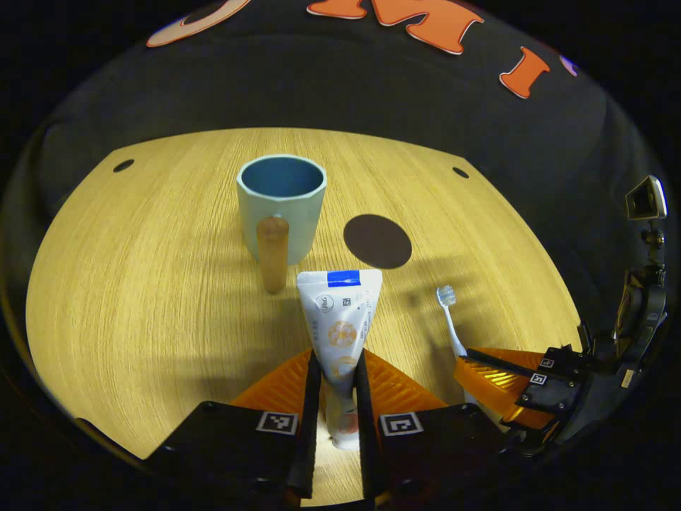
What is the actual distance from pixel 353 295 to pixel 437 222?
329 millimetres

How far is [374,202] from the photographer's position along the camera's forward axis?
14.72 inches

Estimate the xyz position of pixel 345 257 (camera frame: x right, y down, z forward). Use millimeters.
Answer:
(6, 3, 278)

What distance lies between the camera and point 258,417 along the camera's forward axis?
0.201ft

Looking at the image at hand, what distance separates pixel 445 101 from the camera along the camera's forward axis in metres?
0.44

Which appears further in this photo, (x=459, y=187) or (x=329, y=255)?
(x=459, y=187)

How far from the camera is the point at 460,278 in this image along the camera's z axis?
1.012ft

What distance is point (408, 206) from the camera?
39.4 centimetres

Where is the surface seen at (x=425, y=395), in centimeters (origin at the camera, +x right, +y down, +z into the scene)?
(4.2, 7.8, 8.6)

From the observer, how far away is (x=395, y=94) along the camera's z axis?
0.43 meters

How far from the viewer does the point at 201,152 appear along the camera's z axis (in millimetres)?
361

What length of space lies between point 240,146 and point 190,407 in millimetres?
505

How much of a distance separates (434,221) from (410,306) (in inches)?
8.24

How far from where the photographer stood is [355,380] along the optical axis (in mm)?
112

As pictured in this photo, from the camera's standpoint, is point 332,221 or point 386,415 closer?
point 386,415

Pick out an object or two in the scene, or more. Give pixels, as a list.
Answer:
- toothbrush (450, 320)

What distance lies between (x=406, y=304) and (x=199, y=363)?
236mm

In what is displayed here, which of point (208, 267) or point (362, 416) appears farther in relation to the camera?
point (208, 267)
